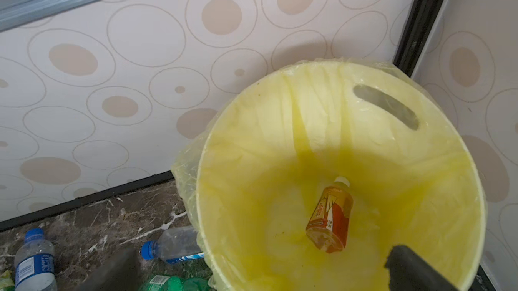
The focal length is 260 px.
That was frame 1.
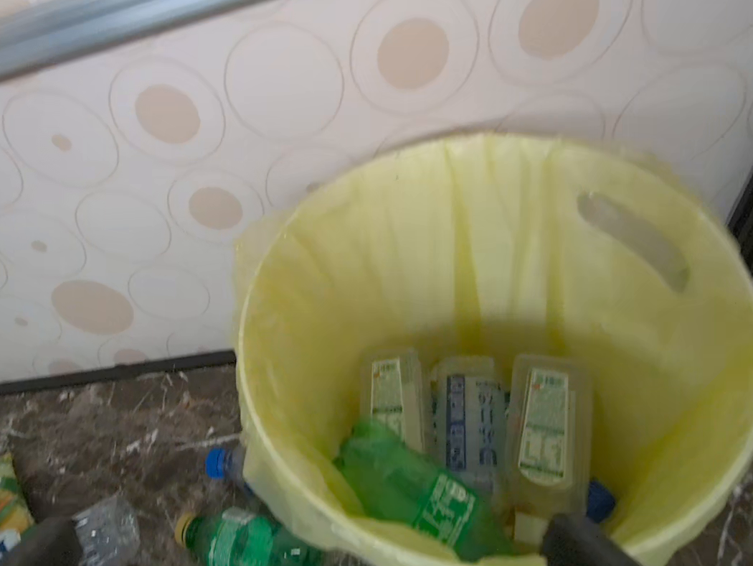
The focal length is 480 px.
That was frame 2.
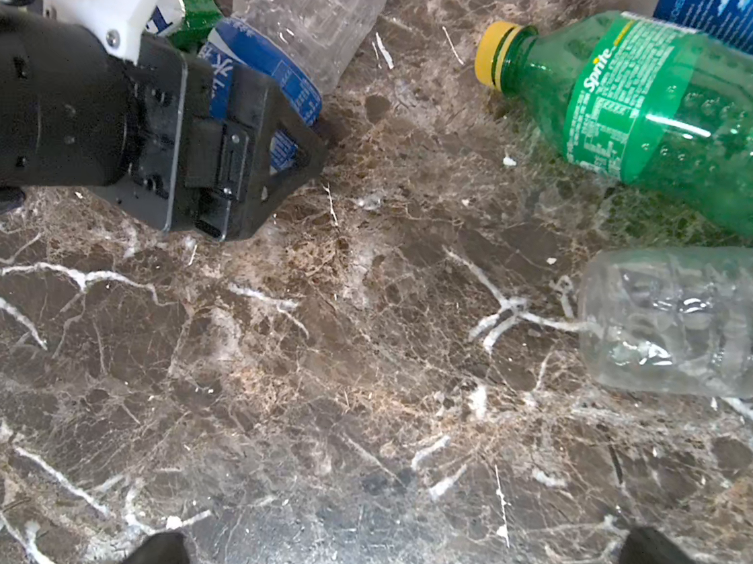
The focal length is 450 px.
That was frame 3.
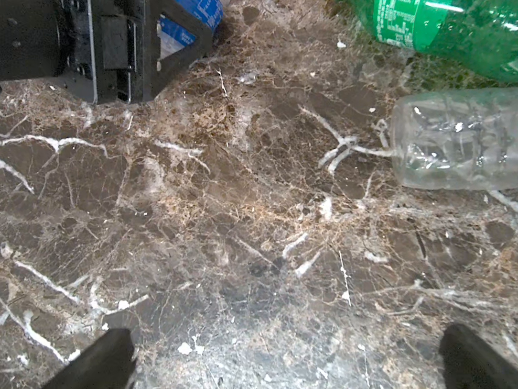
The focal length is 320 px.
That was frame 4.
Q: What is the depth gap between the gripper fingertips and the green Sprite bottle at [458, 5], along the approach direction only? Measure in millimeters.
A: 138 millimeters
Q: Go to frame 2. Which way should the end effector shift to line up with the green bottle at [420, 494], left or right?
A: right
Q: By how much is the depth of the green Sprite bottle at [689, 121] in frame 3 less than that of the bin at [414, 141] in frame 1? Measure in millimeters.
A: 135 millimeters
